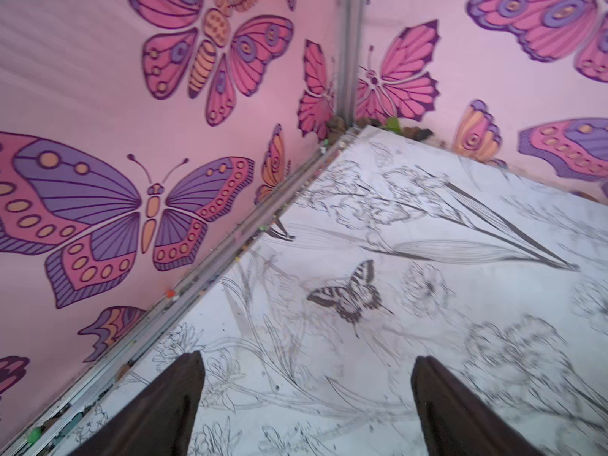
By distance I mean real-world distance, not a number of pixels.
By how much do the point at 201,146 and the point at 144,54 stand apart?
9.5cm

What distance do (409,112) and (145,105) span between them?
0.422 metres

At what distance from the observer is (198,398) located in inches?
3.52

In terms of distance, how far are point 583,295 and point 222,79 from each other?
450mm

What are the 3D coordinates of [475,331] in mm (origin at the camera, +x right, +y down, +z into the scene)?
(171, 96, 251)

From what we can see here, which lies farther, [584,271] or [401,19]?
[401,19]

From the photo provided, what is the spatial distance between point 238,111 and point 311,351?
272 mm

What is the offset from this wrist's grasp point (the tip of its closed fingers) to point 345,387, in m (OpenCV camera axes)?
(0.035, 0.084, 0.134)

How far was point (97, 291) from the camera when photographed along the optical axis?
0.884ft

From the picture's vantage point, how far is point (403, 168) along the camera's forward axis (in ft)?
1.329

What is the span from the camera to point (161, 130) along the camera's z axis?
25.6 centimetres

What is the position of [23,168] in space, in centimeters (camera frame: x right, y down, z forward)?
(-20.4, -4.1, 18.9)

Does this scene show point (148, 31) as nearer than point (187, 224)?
Yes

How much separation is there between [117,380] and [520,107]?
0.595 m

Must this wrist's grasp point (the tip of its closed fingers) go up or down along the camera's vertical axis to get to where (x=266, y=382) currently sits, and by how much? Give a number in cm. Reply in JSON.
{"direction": "down", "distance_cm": 8.4}

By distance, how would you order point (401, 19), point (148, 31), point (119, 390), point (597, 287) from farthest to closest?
point (401, 19) → point (597, 287) → point (119, 390) → point (148, 31)

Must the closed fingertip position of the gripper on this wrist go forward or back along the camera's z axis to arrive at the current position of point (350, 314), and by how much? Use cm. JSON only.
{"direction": "forward", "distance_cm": 17.3}

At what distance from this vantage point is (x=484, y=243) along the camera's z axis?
31.2 centimetres

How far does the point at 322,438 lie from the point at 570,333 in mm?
256

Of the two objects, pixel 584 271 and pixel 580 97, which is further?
pixel 580 97

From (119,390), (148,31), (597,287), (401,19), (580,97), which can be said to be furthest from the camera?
(401,19)

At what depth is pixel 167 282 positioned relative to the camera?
337 mm

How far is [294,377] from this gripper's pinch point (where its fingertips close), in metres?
0.164

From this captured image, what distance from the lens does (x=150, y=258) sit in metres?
0.303

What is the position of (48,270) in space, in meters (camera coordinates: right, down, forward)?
(-0.221, 0.035, 0.227)

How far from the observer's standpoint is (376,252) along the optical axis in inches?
12.27

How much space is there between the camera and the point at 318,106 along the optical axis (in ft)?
1.503
